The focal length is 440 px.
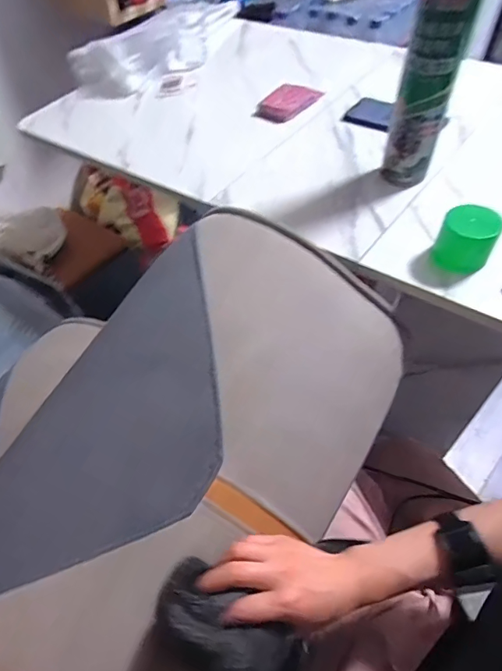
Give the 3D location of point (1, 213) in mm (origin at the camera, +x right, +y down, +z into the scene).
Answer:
(-683, -317, 1223)

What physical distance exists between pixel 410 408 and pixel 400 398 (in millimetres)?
37

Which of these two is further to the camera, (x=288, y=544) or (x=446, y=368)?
(x=446, y=368)

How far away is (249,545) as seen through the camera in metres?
0.379

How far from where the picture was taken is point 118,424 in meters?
0.476

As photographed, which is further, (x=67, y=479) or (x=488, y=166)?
(x=488, y=166)

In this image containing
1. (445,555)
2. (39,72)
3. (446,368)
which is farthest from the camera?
(39,72)

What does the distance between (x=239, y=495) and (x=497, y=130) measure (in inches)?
36.56

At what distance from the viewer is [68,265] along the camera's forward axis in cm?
126.0

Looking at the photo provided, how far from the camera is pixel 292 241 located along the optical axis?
541 mm

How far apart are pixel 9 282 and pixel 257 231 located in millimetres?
734

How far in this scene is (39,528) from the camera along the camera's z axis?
42.8 centimetres

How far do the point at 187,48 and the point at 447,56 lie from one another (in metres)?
0.594

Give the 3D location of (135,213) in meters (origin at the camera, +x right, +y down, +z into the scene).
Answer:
(-0.349, -0.342, 1.362)

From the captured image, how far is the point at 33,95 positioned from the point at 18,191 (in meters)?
0.248

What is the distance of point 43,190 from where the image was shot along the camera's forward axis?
1.275 metres

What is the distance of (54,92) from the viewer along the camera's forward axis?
108.9cm

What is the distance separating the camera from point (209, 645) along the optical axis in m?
0.292

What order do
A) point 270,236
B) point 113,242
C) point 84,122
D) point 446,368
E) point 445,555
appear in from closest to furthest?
point 445,555, point 270,236, point 84,122, point 446,368, point 113,242

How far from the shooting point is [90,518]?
0.451m

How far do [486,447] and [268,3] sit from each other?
127.4 centimetres

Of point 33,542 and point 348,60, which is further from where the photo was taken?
point 348,60

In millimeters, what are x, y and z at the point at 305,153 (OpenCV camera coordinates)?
(82, -278, 773)
